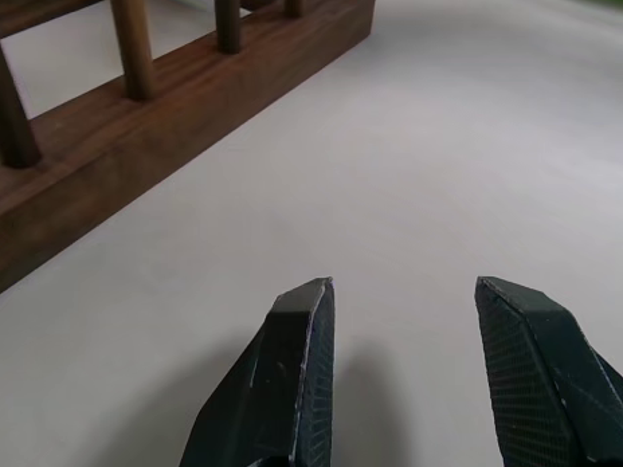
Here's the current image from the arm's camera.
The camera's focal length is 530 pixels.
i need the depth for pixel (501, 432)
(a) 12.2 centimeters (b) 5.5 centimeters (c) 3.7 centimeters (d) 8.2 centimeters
(d)
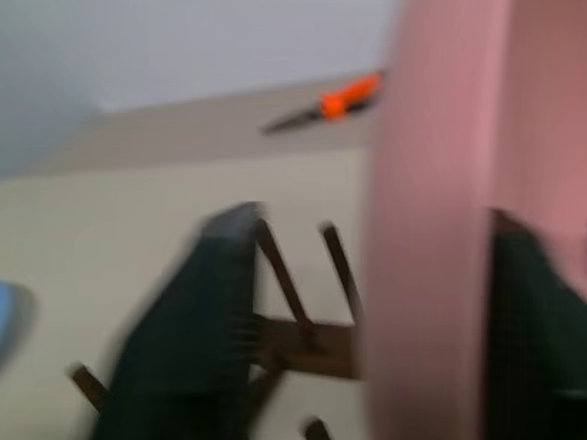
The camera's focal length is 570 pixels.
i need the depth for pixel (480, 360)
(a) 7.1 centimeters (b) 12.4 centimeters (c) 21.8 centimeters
(a)
